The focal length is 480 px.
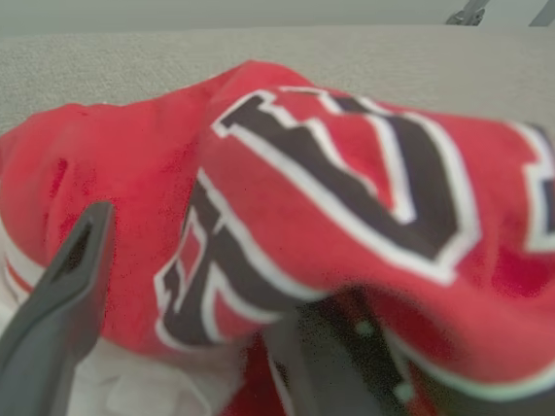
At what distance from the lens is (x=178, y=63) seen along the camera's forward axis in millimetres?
316

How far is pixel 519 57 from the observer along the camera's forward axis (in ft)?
1.76

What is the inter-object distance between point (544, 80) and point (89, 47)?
439 mm

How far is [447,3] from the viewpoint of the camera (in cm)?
101.8

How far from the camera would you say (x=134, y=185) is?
0.382ft

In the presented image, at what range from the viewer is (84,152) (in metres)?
0.12

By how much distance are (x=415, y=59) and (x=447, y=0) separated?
66.5 cm

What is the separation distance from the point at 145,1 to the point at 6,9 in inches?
7.12

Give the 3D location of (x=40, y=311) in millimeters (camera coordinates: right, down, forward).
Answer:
(-37, 17, 71)

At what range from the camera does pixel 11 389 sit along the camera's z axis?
59 mm

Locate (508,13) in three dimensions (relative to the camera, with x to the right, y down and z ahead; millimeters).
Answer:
(474, -406, 1065)

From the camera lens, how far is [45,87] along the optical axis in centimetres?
25.1

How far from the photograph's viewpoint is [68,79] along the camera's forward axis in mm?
263

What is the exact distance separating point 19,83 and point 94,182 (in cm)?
17.8

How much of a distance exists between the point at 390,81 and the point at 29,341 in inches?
14.50

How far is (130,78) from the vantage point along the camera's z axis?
0.928ft

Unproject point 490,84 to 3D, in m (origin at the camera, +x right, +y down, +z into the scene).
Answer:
(0.185, -0.110, 0.455)

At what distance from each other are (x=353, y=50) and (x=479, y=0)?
31.36 inches
